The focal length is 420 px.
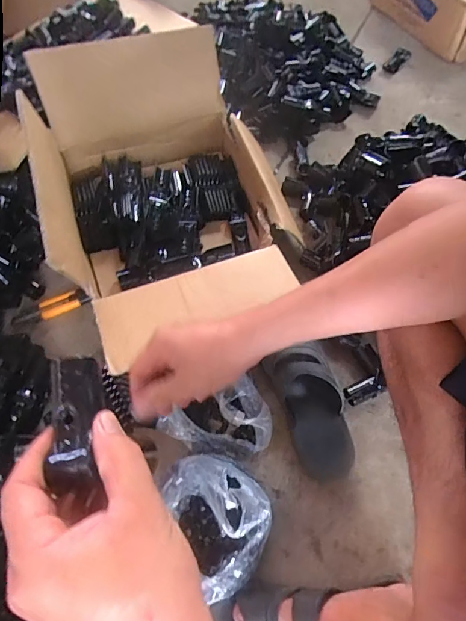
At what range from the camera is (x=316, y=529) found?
24.38 inches

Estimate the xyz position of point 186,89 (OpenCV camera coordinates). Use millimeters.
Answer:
(-85, -409, 782)

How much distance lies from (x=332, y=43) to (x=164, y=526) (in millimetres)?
1230

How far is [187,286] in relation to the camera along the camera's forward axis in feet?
2.127

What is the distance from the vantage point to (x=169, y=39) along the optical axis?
0.734m

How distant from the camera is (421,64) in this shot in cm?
109.7

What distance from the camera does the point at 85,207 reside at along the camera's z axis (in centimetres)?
76.4

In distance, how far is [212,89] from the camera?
31.40 inches

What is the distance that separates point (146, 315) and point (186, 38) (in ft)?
1.641

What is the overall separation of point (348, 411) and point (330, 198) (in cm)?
39.6

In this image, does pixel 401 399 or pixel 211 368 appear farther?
pixel 401 399

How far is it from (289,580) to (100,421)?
1.566 ft

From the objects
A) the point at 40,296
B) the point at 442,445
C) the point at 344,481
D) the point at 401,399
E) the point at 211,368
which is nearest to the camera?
the point at 211,368

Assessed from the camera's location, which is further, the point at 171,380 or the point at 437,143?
the point at 437,143

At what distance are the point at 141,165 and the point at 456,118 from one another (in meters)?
0.763

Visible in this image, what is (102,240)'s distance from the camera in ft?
2.547

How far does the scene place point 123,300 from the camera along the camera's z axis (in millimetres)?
639

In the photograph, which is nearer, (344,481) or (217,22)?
(344,481)

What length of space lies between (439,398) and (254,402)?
0.318 m

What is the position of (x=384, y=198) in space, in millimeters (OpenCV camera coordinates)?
(256, -190, 716)

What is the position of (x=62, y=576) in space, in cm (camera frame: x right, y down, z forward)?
(-8.1, 12.7, 20.2)

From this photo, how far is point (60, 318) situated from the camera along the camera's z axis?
30.91 inches

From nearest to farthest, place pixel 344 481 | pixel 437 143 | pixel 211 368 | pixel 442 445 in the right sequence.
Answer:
1. pixel 211 368
2. pixel 442 445
3. pixel 344 481
4. pixel 437 143
